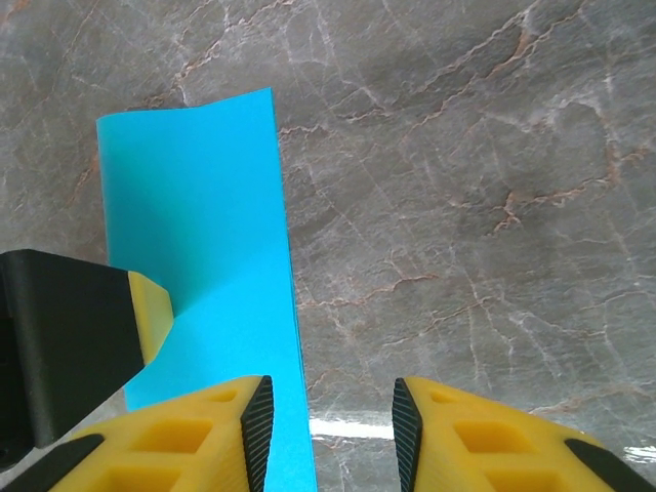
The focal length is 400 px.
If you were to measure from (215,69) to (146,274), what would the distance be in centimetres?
10.1

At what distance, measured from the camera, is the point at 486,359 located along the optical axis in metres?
0.139

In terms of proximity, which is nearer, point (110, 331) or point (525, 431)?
point (525, 431)

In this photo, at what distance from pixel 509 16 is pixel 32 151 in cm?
24.5

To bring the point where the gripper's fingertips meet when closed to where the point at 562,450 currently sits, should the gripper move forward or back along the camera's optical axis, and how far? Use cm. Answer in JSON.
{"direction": "back", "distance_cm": 3.4}

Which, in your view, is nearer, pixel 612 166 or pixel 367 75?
pixel 612 166

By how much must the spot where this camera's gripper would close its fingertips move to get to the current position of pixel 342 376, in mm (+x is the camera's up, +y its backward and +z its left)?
(-19, -67, -4)

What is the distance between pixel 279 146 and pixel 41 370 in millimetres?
110

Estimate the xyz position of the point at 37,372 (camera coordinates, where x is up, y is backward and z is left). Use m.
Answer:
(-0.038, -0.117, 0.087)

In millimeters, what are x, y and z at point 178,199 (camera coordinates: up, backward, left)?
(20, -183, 70)

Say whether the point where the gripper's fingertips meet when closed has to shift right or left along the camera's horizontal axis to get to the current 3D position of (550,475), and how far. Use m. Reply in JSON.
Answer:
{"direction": "right", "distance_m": 0.030}

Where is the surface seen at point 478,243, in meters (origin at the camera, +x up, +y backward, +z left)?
(0.000, -0.136, -0.050)

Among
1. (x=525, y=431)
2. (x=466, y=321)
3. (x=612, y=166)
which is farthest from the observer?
(x=466, y=321)

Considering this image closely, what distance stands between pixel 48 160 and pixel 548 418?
26.4 cm

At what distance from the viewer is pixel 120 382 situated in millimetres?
137

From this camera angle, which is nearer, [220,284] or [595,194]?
[595,194]

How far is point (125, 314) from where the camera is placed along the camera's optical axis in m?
0.142

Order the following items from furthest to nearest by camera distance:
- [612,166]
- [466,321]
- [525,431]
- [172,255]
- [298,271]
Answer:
1. [172,255]
2. [298,271]
3. [466,321]
4. [612,166]
5. [525,431]

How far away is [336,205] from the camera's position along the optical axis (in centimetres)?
15.5

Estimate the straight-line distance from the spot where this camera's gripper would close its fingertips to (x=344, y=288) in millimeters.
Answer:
66

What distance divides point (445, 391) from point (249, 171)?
12.1 centimetres

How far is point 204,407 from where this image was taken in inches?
2.85

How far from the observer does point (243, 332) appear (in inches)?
6.92

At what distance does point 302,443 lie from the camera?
0.170m

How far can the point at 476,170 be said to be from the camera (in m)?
0.135

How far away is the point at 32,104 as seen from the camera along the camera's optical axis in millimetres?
219
